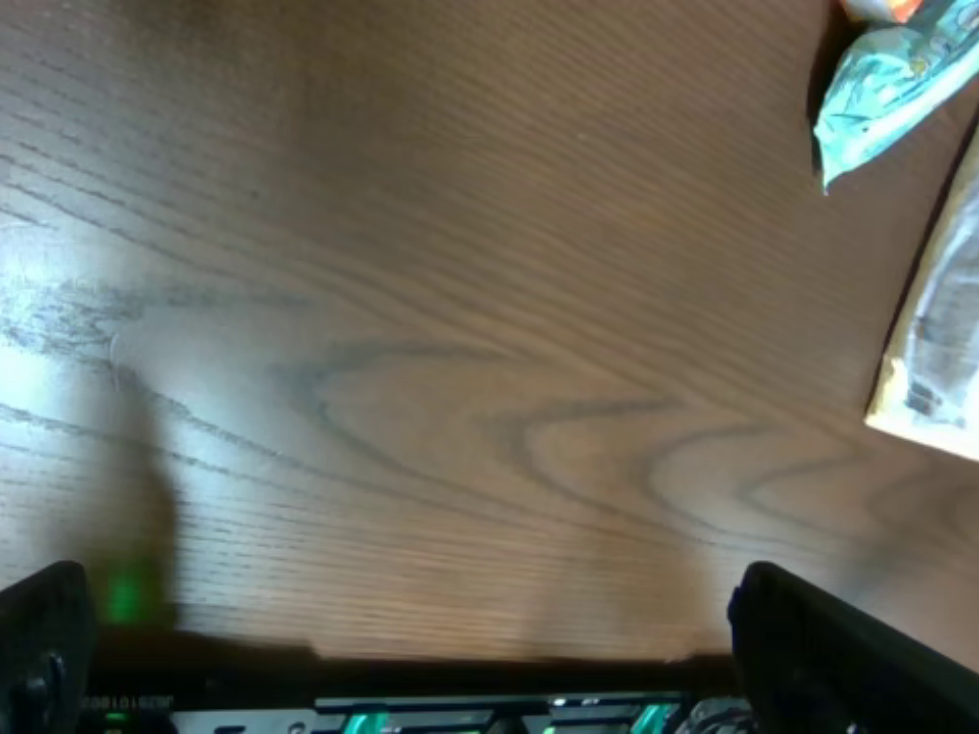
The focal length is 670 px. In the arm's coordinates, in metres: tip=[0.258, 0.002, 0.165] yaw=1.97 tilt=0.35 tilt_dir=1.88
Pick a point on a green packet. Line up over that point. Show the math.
Green packet: pixel (912, 62)
Going straight down, the gripper lands at: (237, 245)
Error right in the image ≈ 0.275 m
Error up in the image ≈ 0.061 m
Image right, in the arm's axes = (cos(yaw), sin(yaw)) = (cos(1.97), sin(1.97)) = (-0.389, 0.921)
Image up, in the arm's axes = (-sin(yaw), cos(yaw)) = (-0.921, -0.389)
Move = error right × image right + error up × image up = 0.275 × (-0.389, 0.921) + 0.061 × (-0.921, -0.389) = (-0.163, 0.230) m
Goal = tip + move = (0.258, 0.002) + (-0.163, 0.230) = (0.095, 0.232) m
Length of the move = √((-0.163)² + 0.230²) = 0.282 m
Already lined up (within 0.02 m)? 0.282 ≥ 0.02, so no
